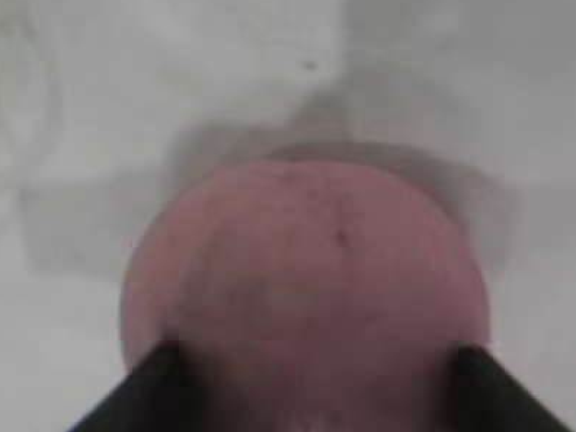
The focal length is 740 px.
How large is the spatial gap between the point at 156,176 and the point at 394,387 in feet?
0.266

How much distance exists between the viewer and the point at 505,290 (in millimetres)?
169

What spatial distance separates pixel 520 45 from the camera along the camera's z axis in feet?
0.488

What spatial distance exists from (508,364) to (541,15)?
81mm

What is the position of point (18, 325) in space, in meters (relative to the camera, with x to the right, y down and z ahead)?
(-0.069, 0.028, 0.198)

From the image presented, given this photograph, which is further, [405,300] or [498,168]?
[498,168]

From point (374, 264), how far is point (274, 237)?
0.017 m

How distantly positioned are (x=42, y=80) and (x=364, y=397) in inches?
4.08

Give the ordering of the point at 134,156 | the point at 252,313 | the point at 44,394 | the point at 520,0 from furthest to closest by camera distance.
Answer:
the point at 44,394, the point at 134,156, the point at 520,0, the point at 252,313

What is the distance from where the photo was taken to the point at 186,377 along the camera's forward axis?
12.2cm

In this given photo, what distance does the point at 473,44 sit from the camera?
15.0 centimetres

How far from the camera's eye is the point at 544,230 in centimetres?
16.2

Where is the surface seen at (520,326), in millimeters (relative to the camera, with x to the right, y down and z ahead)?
(54, 26, 172)

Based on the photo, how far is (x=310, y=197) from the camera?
131 millimetres

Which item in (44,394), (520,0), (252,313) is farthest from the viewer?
(44,394)

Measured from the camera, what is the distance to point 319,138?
164 mm

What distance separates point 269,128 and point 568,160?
2.53 inches

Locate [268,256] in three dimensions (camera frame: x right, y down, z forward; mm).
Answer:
(-3, 7, 122)

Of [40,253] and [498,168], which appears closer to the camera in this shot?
[498,168]

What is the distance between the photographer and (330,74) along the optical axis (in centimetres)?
15.8

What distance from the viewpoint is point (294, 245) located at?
123 mm

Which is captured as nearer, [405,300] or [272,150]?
[405,300]
